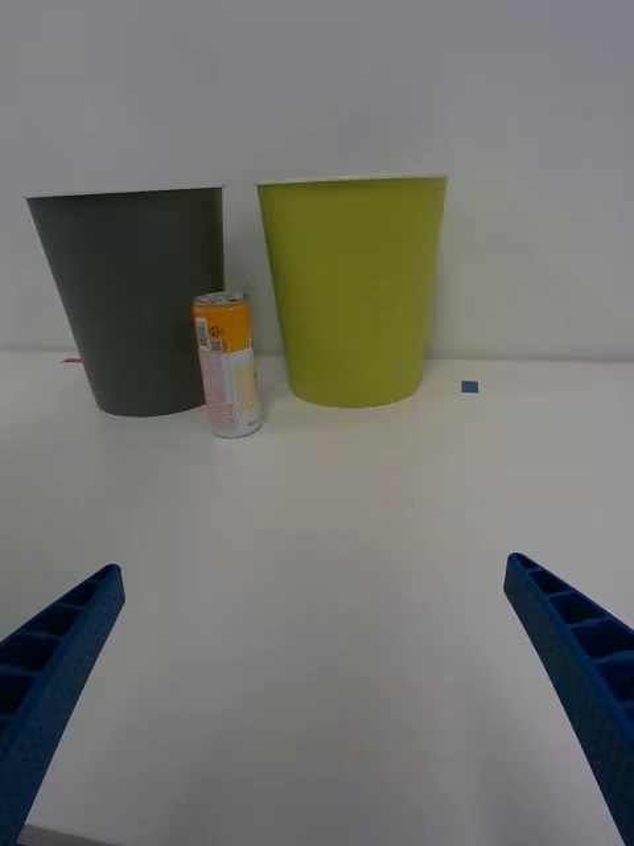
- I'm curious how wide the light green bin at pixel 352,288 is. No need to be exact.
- 7 inches
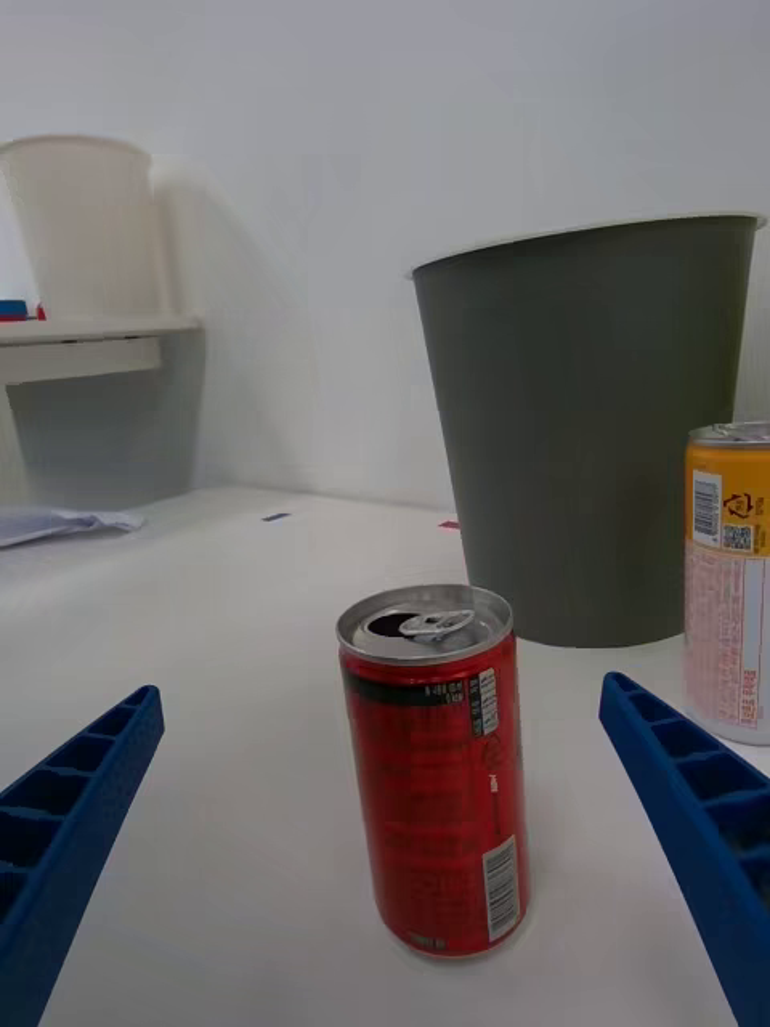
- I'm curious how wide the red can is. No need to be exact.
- 2 inches
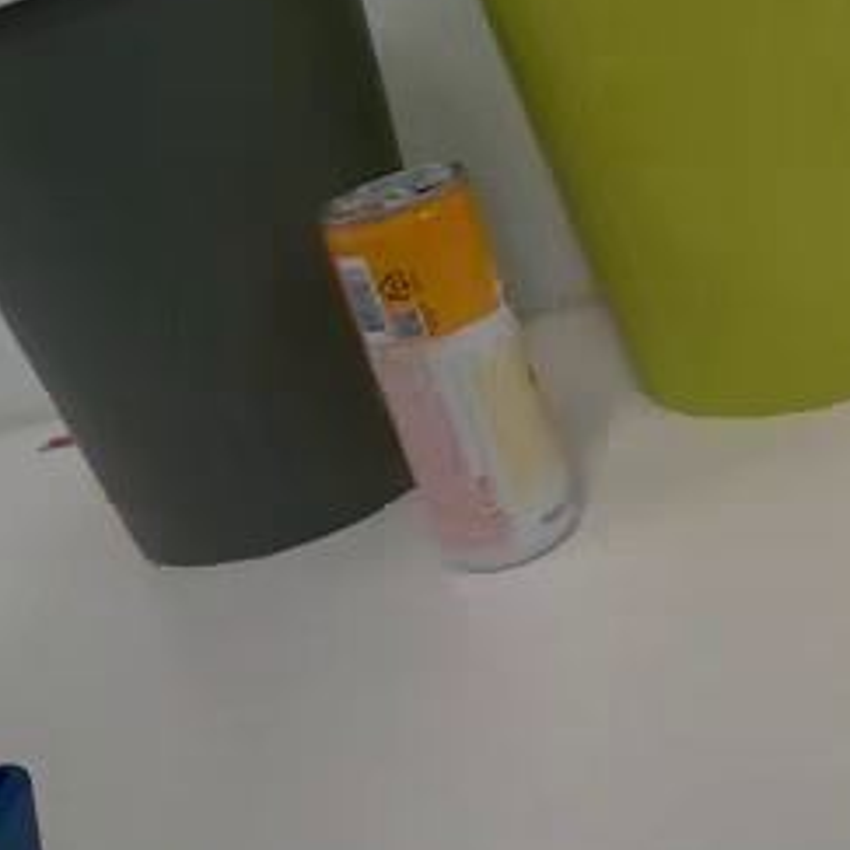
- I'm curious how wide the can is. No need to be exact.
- 2 inches
